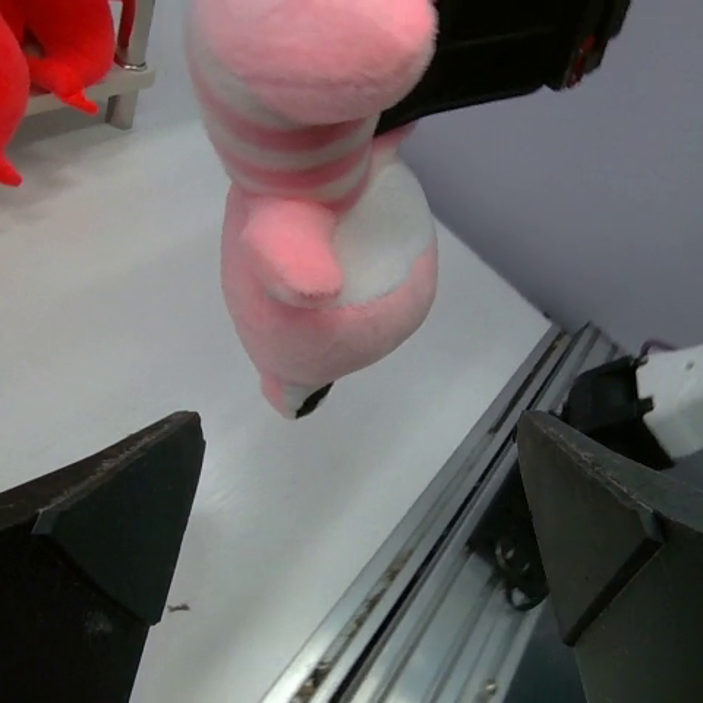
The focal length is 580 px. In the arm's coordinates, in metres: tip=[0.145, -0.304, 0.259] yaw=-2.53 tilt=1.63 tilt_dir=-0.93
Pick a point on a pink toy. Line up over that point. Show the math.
Pink toy: at (327, 235)
Spot straight below the gripper: (167, 663)
Gap right in the image ≈ -0.017 m (as if seen from straight overhead; perspective puts the point's pixel right of the landing spot)
Gap up in the image ≈ 0.063 m
Image right, in the arm's axes = (cos(yaw), sin(yaw)) = (cos(-2.53), sin(-2.53)) = (-0.819, -0.574)
Image up, in the arm's axes = (-sin(yaw), cos(yaw)) = (0.574, -0.819)
Move = gap right × image right + gap up × image up = -0.017 × (-0.819, -0.574) + 0.063 × (0.574, -0.819) = (0.050, -0.042) m
Goal = tip + move = (0.145, -0.304) + (0.050, -0.042) = (0.195, -0.346) m
Length of the move = √(0.050² + (-0.042)²) = 0.065 m
Lined up before moving (within 0.02 m)? 0.065 ≥ 0.02, so no
